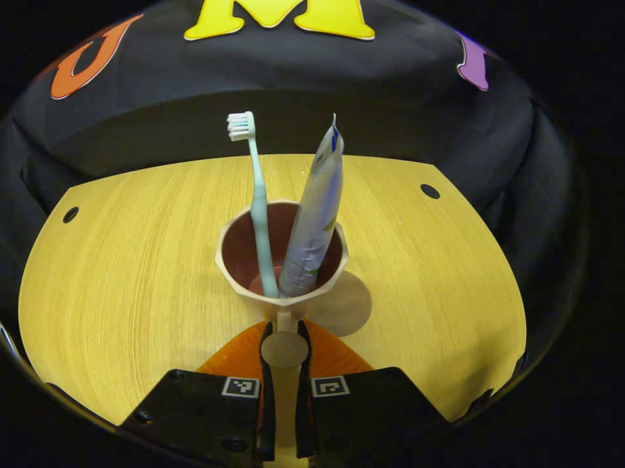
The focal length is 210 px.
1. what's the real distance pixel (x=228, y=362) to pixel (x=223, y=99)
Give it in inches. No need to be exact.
17 in
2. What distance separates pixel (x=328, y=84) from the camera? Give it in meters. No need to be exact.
0.30 m
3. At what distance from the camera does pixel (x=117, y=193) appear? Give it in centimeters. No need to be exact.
33 cm
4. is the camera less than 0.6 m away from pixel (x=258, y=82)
yes
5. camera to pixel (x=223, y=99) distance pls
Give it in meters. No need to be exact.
0.29 m
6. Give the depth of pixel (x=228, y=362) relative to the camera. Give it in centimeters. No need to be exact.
7 cm
